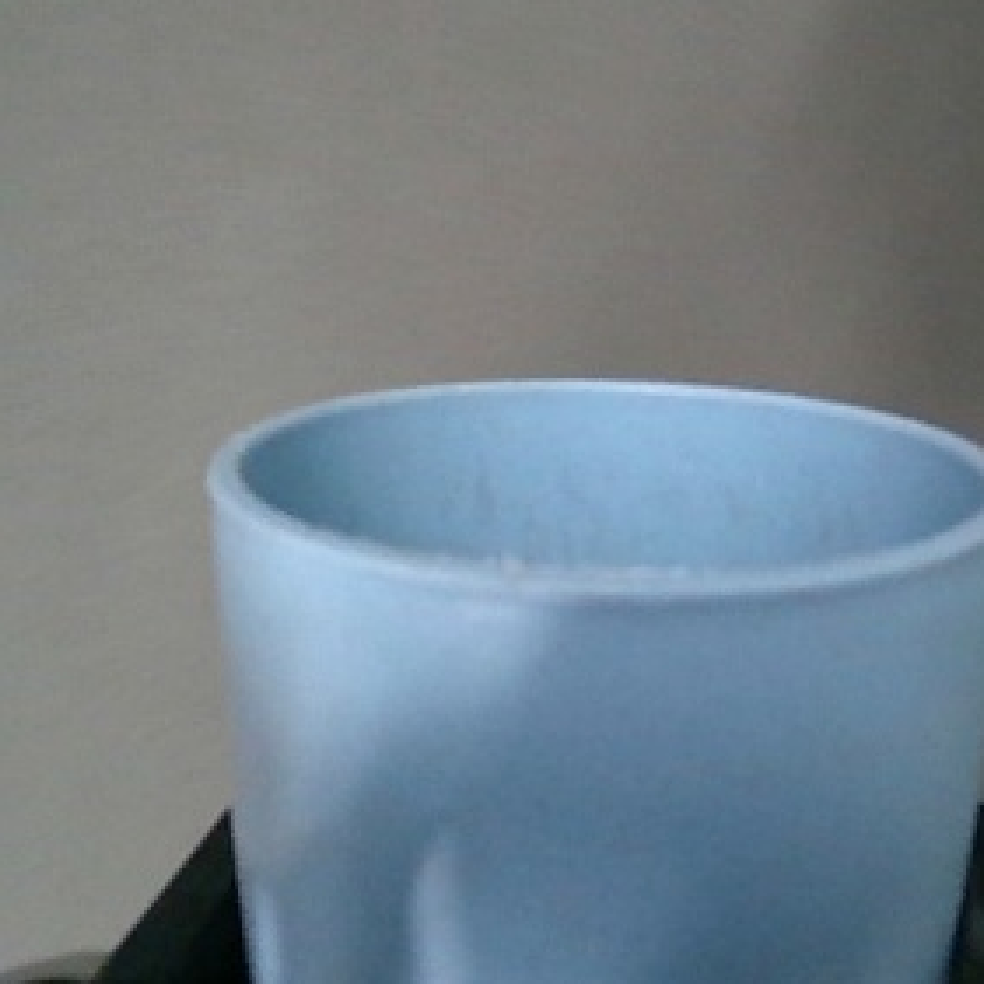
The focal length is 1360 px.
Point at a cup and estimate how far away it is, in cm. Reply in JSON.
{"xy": [611, 670], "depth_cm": 9.7}
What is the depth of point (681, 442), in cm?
17.9
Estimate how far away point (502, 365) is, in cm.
31.9
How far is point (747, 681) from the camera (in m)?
0.099
